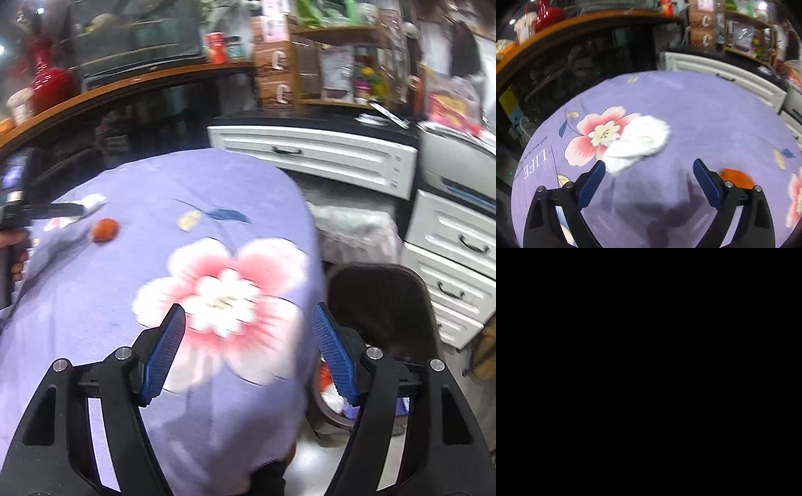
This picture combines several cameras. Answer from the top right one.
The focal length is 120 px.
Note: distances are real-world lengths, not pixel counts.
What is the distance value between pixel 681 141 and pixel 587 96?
0.294 metres

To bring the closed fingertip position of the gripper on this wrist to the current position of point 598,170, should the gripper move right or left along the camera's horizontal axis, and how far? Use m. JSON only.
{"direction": "left", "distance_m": 0.045}

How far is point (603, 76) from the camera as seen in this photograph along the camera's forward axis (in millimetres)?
1169

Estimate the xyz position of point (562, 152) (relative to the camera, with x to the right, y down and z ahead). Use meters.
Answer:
(-0.163, 0.046, 0.172)

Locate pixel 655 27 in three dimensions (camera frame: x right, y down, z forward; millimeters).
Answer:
(62, -1000, 847)

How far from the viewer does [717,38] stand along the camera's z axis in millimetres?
534

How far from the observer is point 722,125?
17.2 cm

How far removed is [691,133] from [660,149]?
55 millimetres

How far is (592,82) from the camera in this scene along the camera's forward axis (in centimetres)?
117.4

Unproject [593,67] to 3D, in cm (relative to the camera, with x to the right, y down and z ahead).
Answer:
(-66.1, -71.8, 114.8)

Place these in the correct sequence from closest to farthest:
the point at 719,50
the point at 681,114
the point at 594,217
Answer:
the point at 594,217 → the point at 681,114 → the point at 719,50

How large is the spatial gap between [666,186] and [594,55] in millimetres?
1495

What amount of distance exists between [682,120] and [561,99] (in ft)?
3.989

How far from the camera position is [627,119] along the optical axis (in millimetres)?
209

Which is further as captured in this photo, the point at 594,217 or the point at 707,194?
the point at 594,217

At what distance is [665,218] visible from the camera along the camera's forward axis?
0.096 metres

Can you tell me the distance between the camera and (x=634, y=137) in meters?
0.160

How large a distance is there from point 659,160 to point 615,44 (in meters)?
1.563

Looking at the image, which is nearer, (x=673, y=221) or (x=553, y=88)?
(x=673, y=221)

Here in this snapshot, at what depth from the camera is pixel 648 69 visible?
1180 mm

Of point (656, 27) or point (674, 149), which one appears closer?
point (674, 149)

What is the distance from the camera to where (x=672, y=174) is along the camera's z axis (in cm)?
13.2

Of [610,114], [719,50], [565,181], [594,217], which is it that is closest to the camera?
[594,217]

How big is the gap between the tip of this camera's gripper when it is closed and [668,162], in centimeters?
2.9

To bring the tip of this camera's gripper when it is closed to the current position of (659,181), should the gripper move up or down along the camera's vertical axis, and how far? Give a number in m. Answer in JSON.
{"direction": "down", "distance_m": 0.028}

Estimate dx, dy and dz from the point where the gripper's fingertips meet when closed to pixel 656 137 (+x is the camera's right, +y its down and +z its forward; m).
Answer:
(0.010, -0.022, 0.032)

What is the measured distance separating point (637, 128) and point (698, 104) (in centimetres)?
13.3
